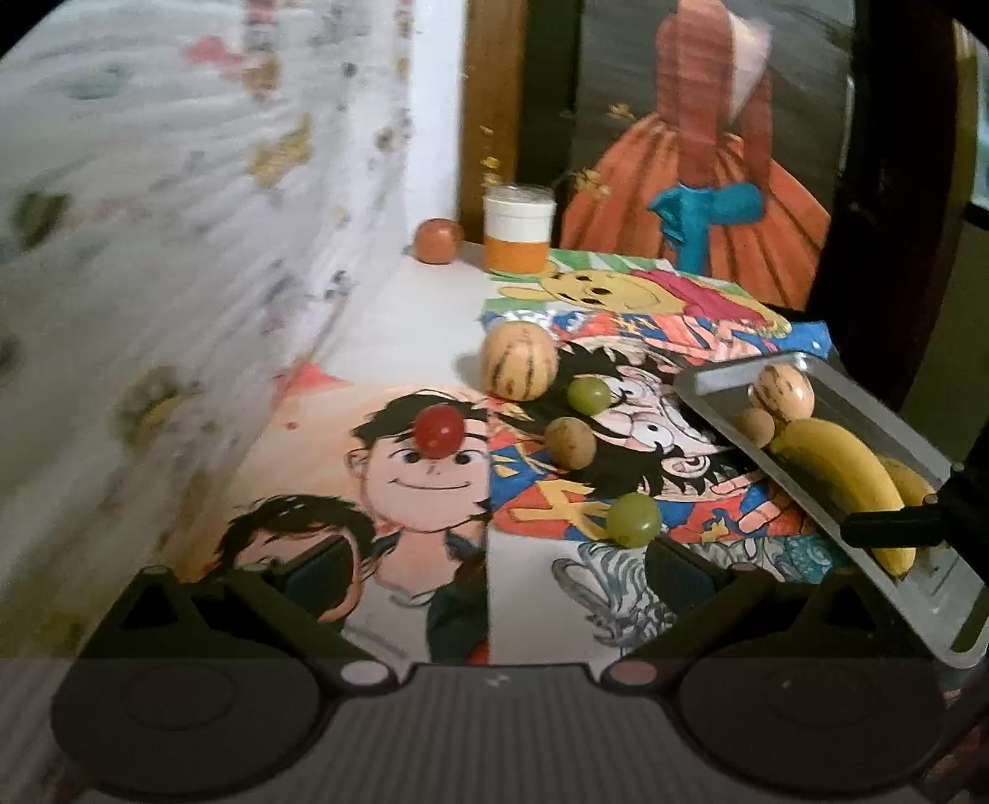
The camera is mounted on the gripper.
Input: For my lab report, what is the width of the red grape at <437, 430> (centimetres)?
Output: Close to 2.8 centimetres.
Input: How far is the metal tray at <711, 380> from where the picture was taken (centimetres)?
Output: About 33.8 centimetres from the camera.
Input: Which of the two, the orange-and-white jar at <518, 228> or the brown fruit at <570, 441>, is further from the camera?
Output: The orange-and-white jar sits farther back.
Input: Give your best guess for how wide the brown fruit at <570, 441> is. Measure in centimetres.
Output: It measures about 2.7 centimetres.
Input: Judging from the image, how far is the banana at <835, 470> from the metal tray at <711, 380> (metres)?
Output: Straight line: 0.136 metres.
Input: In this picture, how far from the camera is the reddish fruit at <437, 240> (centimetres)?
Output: Estimated at 53.5 centimetres.
